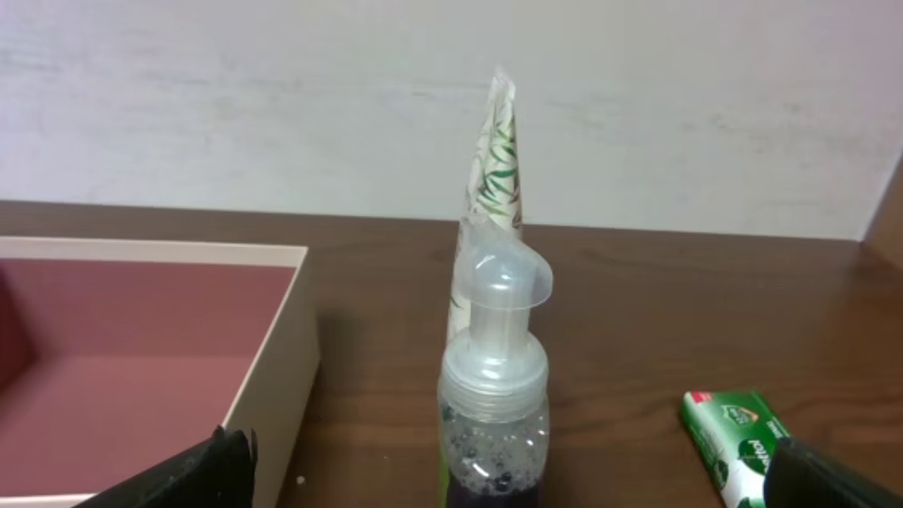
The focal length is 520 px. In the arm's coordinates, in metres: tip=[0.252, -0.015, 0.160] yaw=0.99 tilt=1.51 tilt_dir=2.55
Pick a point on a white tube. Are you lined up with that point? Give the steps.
White tube: at (493, 161)
Going straight down, the gripper lands: below the image
Offset right in the image ~ -0.008 m
Offset up in the image ~ 0.184 m
Image right, in the arm's axes = (cos(yaw), sin(yaw)) = (cos(0.99), sin(0.99)) = (0.549, 0.836)
Image up, in the arm's axes = (-sin(yaw), cos(yaw)) = (-0.836, 0.549)
Move = offset right * image right + offset up * image up = -0.008 * (0.549, 0.836) + 0.184 * (-0.836, 0.549) = (-0.158, 0.094) m
New position = tip + move = (0.252, -0.015) + (-0.158, 0.094) = (0.094, 0.079) m
Length of the move = sqrt((-0.158)**2 + 0.094**2) = 0.184 m
Lined up (within 0.02 m)? 0.184 >= 0.02, so no
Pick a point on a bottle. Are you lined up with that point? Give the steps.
Bottle: at (493, 433)
Going straight down, the gripper lands: below the image
Offset right in the image ~ -0.002 m
Offset up in the image ~ 0.073 m
Image right, in the arm's axes = (cos(yaw), sin(yaw)) = (cos(0.99), sin(0.99)) = (0.549, 0.836)
Image up, in the arm's axes = (-sin(yaw), cos(yaw)) = (-0.836, 0.549)
Move = offset right * image right + offset up * image up = -0.002 * (0.549, 0.836) + 0.073 * (-0.836, 0.549) = (-0.062, 0.038) m
New position = tip + move = (0.252, -0.015) + (-0.062, 0.038) = (0.190, 0.023) m
Length of the move = sqrt((-0.062)**2 + 0.038**2) = 0.073 m
Lined up (within 0.02 m)? 0.073 >= 0.02, so no
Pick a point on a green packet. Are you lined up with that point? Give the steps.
Green packet: at (735, 449)
Going straight down, the gripper lands: below the image
Offset right in the image ~ 0.140 m
Offset up in the image ~ 0.154 m
Image right, in the arm's axes = (cos(yaw), sin(yaw)) = (cos(0.99), sin(0.99)) = (0.549, 0.836)
Image up, in the arm's axes = (-sin(yaw), cos(yaw)) = (-0.836, 0.549)
Move = offset right * image right + offset up * image up = 0.140 * (0.549, 0.836) + 0.154 * (-0.836, 0.549) = (-0.052, 0.202) m
New position = tip + move = (0.252, -0.015) + (-0.052, 0.202) = (0.200, 0.187) m
Length of the move = sqrt((-0.052)**2 + 0.202**2) = 0.209 m
Lined up (within 0.02 m)? 0.209 >= 0.02, so no
